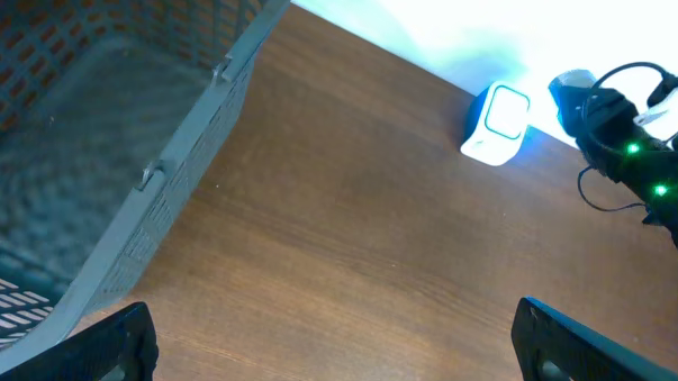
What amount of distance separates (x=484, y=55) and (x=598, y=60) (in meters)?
0.180

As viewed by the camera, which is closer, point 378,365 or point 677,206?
point 677,206

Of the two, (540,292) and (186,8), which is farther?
(540,292)

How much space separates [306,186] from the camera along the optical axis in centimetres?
58.5

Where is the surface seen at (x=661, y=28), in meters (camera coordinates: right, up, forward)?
(0.472, 0.237, 0.533)

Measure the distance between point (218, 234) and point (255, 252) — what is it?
5.9 cm

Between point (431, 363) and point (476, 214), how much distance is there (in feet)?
0.876

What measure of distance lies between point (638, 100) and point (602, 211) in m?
0.228

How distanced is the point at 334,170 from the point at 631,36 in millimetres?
500

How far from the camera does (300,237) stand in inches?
21.93

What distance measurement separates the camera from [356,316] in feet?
1.780

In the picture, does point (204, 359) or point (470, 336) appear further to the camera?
point (470, 336)

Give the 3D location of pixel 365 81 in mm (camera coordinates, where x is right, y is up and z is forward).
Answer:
(50, 204, 683)

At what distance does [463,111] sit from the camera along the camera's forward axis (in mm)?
724

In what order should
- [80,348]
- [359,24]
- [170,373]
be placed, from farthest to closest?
[359,24]
[170,373]
[80,348]

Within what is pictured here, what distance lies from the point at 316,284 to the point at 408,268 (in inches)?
6.06

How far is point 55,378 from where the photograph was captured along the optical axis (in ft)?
0.213

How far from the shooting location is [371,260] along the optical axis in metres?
0.576

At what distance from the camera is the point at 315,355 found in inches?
20.08

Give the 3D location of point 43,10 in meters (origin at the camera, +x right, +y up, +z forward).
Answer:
(-0.363, 0.221, 0.442)

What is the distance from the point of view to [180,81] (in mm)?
565

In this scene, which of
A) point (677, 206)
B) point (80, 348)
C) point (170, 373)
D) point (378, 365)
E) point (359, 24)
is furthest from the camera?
point (359, 24)

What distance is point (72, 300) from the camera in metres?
0.220
